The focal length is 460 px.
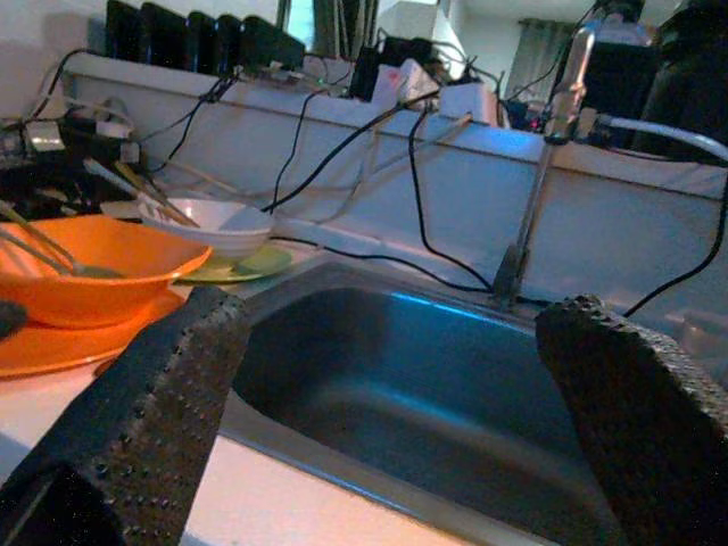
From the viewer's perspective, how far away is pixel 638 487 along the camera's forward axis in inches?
2.85

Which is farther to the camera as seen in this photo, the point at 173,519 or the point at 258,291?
the point at 258,291

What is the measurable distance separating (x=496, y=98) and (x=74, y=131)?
0.671 metres

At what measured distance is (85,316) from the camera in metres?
0.343

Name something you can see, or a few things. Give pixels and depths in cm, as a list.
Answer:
- faucet (539,189): 56.9 cm

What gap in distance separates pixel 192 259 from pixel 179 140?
474 millimetres

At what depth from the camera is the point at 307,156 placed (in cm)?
70.9

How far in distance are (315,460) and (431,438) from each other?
346mm

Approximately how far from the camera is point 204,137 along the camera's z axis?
2.565 ft

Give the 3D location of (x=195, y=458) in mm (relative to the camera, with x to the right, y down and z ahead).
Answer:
(-27, 31, 74)

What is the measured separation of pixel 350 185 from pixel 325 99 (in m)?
0.132

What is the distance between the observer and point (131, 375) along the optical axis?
0.064 meters

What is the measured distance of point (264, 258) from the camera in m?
0.571

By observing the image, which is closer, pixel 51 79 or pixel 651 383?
pixel 651 383

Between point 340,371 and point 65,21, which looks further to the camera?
point 65,21

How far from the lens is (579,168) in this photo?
579 mm

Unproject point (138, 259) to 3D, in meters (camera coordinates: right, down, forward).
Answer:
(-0.221, -0.006, 0.447)

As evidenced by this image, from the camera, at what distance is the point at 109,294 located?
325mm
